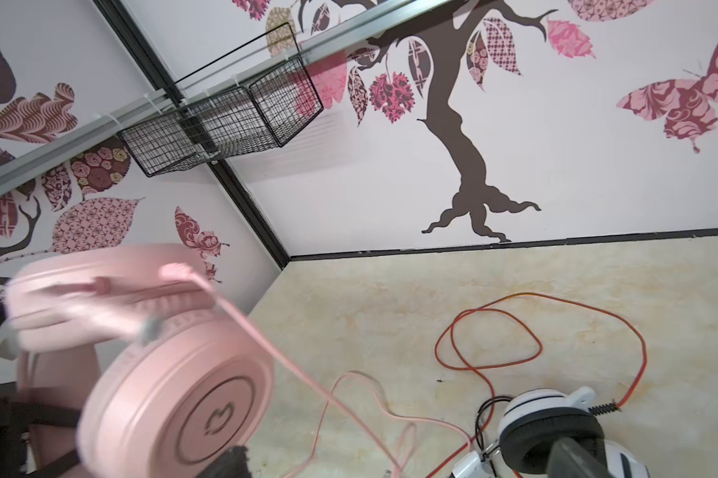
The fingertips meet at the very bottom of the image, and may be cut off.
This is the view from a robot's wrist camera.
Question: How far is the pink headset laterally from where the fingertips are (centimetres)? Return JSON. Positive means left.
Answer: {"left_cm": 16.7}

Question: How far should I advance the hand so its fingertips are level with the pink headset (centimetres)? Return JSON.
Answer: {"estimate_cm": 9.1}

